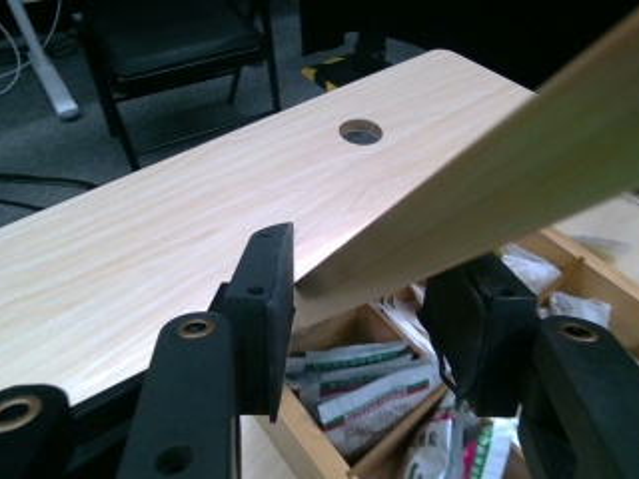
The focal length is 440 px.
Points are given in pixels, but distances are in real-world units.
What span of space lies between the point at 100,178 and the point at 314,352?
51.44 inches

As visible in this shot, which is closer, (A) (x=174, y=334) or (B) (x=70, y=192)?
(A) (x=174, y=334)

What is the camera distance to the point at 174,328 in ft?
0.231

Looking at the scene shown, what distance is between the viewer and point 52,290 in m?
0.339

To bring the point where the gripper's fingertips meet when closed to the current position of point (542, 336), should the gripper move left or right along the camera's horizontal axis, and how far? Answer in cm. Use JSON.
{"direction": "right", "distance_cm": 2.5}

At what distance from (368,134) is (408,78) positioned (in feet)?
0.428

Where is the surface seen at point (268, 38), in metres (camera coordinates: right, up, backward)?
(-0.131, 0.515, -1.111)

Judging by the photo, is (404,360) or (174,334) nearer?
(174,334)

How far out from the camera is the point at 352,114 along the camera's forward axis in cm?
51.4

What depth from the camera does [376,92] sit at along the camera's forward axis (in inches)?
21.55

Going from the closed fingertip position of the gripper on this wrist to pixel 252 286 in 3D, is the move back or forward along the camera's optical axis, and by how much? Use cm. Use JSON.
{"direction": "back", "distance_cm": 3.5}

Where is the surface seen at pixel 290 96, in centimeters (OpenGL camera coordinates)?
(-10.7, 52.9, -160.7)

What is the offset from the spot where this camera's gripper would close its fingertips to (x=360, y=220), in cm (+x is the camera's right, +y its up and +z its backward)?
(2.7, 2.5, -28.9)

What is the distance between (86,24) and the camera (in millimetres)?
917

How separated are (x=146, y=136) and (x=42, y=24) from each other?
782 millimetres

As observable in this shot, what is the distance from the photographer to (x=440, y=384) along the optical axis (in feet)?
0.737

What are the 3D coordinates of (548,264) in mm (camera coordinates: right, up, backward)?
(151, -17, -284)

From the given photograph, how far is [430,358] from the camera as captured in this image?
23.3cm

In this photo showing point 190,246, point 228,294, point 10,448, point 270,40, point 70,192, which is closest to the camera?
point 10,448

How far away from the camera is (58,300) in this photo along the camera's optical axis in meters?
0.333

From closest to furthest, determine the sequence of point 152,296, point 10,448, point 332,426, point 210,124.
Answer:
point 10,448, point 332,426, point 152,296, point 210,124

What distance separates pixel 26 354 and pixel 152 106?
4.647 ft

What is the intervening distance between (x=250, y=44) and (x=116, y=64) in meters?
0.316

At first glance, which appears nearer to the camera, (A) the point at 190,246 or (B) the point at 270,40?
(A) the point at 190,246

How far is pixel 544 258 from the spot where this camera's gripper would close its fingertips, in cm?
24.0

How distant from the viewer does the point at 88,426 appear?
0.063 metres

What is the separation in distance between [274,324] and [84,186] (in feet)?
4.625
